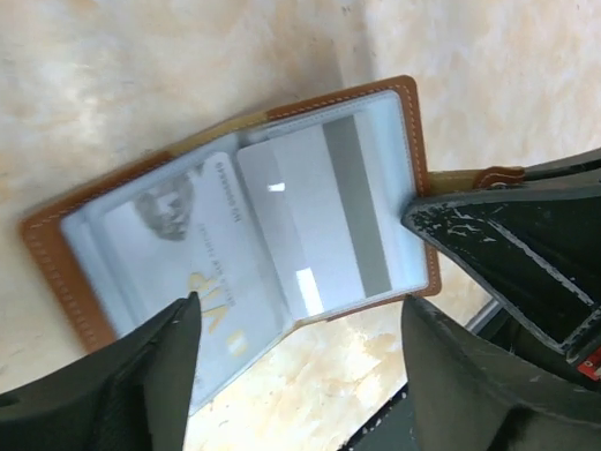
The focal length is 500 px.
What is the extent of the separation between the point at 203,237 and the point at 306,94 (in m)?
0.081

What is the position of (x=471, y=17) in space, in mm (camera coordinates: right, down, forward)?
(99, -120, 291)

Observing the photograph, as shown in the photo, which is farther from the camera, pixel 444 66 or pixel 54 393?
pixel 444 66

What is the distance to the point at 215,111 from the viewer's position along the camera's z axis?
194 mm

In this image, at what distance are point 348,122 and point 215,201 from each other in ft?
0.193

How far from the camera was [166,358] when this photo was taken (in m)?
0.109

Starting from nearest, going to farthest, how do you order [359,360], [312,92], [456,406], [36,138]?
[456,406] < [36,138] < [312,92] < [359,360]

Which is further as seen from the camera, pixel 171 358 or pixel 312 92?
pixel 312 92

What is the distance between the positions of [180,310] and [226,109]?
97 mm

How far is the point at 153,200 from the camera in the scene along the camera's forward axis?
170 mm

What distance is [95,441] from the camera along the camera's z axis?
2.83 inches

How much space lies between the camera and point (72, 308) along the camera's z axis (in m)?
0.169

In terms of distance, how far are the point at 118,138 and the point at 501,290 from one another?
152 mm

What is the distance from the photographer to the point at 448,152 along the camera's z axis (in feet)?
0.983

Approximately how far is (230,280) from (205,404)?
5.2 cm

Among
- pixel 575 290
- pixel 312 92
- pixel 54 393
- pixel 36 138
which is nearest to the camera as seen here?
pixel 54 393

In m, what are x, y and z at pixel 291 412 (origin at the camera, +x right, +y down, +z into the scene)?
(-0.005, 0.096, 0.252)

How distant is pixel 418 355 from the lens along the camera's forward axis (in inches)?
5.00

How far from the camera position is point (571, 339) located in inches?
6.89

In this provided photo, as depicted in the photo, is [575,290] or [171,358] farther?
[575,290]

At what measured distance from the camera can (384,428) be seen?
0.305 metres

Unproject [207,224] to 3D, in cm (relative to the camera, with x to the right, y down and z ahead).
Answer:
(-3.5, 0.0, 18.6)

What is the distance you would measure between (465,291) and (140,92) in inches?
10.14
